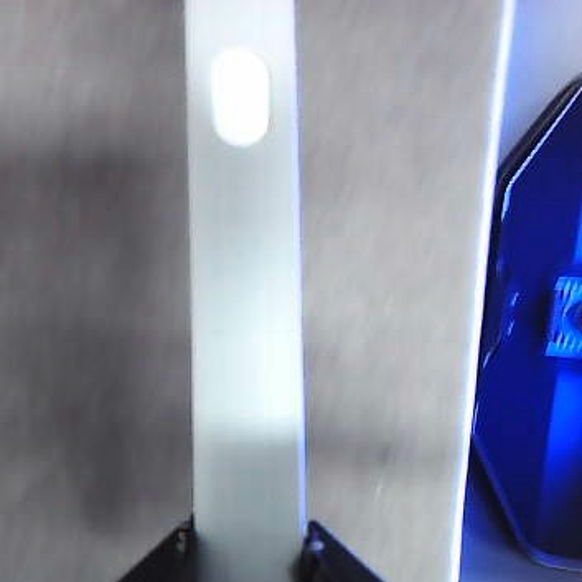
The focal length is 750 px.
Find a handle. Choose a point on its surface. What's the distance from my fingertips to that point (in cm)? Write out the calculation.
Where the fingertips would meet: at (249, 548), depth ≈ 13.3 cm
Handle: at (246, 330), depth ≈ 11.6 cm
Forward = object depth − fingertip depth = 11.6 − 13.3 = -1.7 cm
Right of the fingertips ≈ -0.1 cm
Down from the fingertips ≈ -3.7 cm
Distance = √(forward² + right² + down²) = √((-1.7)² + (-0.1)² + (-3.7)²) = 4.1 cm
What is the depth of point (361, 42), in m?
0.216
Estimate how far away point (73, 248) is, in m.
0.237
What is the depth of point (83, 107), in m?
0.234
